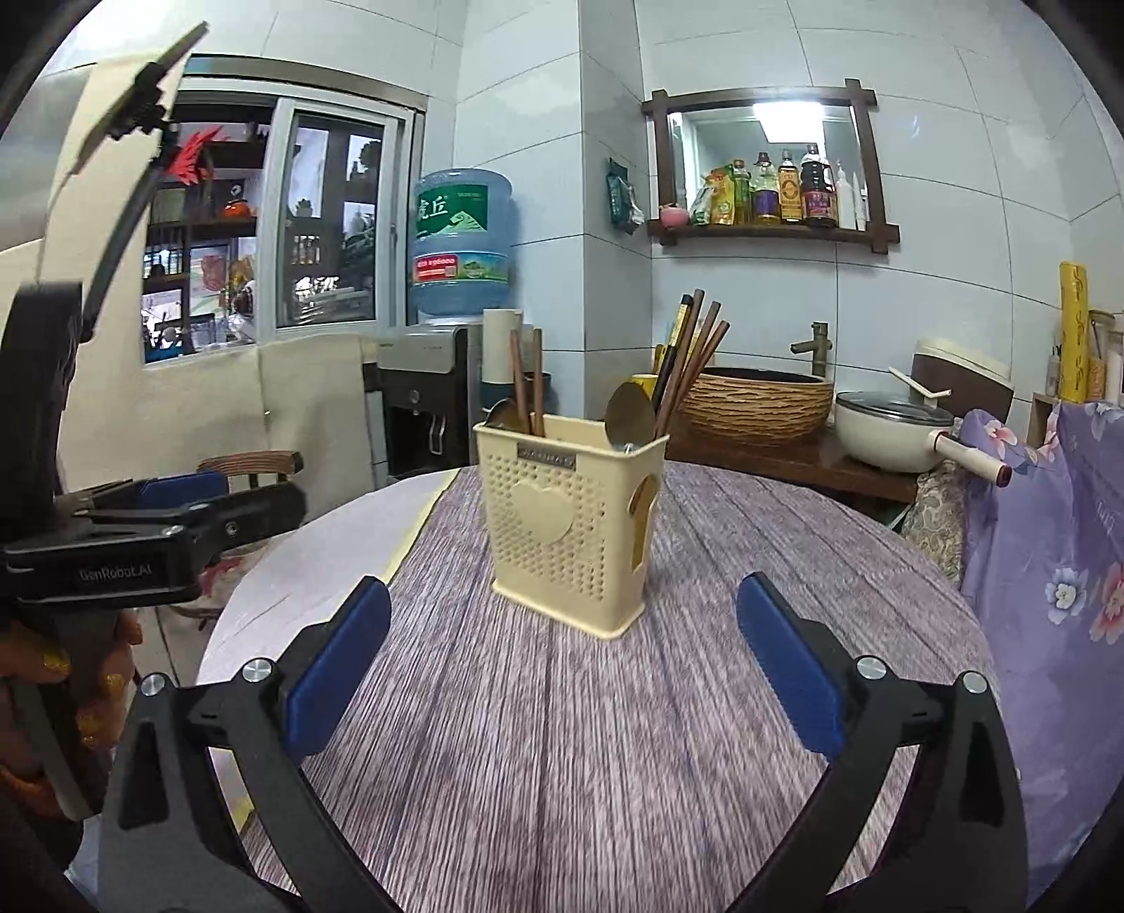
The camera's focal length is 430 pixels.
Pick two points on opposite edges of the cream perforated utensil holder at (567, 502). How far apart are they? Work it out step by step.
Actual span ≈ 16.8 cm
Opposite edges: (545, 614), (573, 419)
Apparent span = √((573 - 545)² + (614 - 419)²) = 197 px
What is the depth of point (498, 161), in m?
1.044
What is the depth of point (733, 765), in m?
0.191
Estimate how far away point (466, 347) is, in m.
0.932
